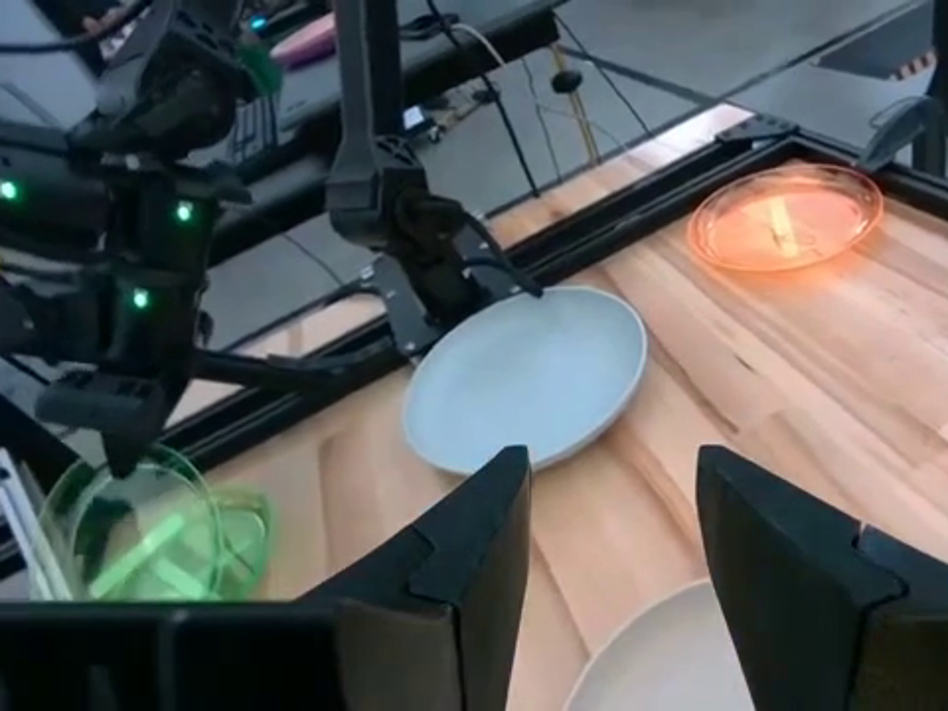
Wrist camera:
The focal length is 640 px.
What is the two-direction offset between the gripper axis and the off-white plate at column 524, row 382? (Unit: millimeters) left by 42 / down by 137
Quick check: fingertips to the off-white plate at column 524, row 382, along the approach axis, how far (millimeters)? 367
